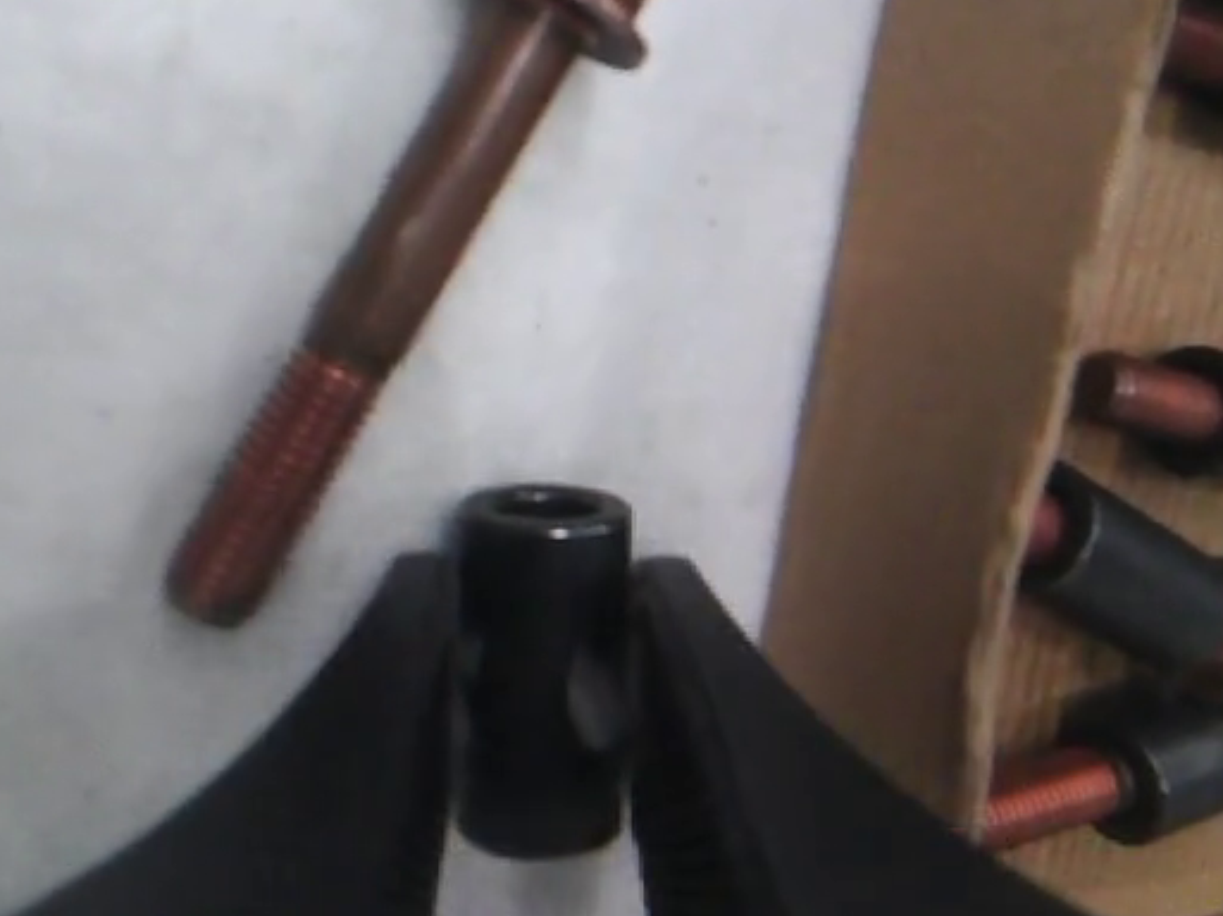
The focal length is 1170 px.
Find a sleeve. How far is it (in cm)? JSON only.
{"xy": [544, 719], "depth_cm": 10.7}
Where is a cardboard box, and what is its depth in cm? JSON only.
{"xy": [930, 347], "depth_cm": 12.2}
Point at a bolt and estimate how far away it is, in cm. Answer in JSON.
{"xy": [425, 237], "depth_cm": 10.6}
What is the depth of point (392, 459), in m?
0.12
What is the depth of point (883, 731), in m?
0.12
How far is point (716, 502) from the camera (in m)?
0.14
